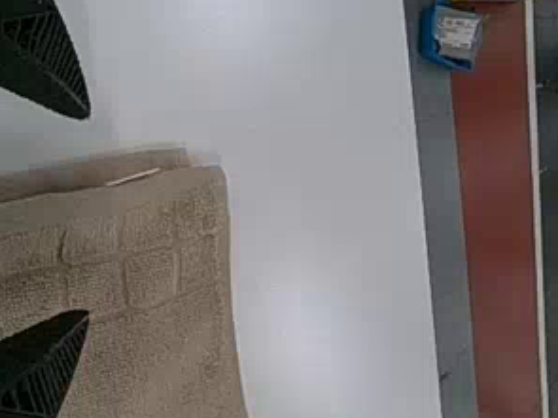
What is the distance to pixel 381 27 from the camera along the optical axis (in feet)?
1.132

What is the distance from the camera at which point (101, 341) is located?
0.203m

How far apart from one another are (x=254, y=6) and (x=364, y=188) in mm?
163

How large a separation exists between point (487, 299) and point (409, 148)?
7.323 feet

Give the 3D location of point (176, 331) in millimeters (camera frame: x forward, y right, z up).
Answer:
(228, -58, -70)

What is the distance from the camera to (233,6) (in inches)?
10.20

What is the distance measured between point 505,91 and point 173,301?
8.326 ft

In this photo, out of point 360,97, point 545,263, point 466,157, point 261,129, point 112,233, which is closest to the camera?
point 112,233

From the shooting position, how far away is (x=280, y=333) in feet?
0.972

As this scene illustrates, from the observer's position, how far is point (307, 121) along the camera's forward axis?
30.3 centimetres

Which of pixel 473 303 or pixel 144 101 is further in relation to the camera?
pixel 473 303

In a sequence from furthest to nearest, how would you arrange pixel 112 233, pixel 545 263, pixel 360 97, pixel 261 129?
pixel 545 263
pixel 360 97
pixel 261 129
pixel 112 233

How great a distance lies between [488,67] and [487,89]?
0.376ft

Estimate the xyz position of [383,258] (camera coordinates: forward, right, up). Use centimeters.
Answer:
(36.5, 9.0, -4.3)

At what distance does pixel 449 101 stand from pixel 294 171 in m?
1.867

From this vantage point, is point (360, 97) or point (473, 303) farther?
point (473, 303)

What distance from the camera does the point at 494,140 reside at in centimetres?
225.1

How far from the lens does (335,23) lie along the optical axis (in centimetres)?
31.5

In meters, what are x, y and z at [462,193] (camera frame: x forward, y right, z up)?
(2.059, 0.887, 0.073)

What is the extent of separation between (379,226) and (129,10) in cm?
25.1

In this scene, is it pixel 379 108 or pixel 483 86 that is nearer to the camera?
pixel 379 108

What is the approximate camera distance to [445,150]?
6.348ft

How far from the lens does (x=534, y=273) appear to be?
2.708m
